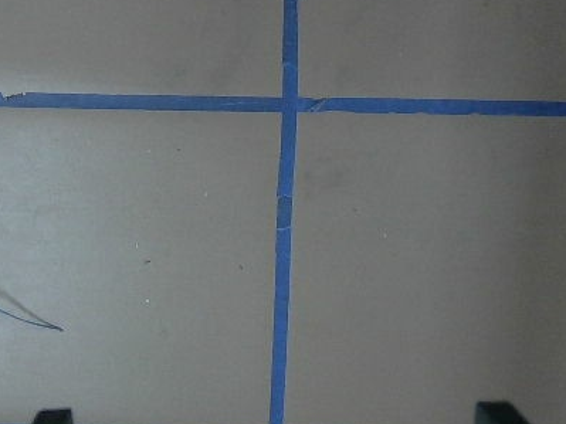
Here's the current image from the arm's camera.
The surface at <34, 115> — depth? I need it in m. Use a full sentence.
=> The surface at <34, 115> lies at roughly 0.424 m from the camera.
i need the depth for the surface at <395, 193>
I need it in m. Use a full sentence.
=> In this image, the depth of the surface at <395, 193> is roughly 0.456 m.
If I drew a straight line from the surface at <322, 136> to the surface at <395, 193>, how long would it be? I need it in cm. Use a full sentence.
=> The actual distance between the surface at <322, 136> and the surface at <395, 193> is close to 6.4 cm.
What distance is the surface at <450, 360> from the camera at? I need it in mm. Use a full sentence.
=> In this image, the depth of the surface at <450, 360> is roughly 487 mm.
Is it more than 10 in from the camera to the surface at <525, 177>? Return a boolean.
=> true
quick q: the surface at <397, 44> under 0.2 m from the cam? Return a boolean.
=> false
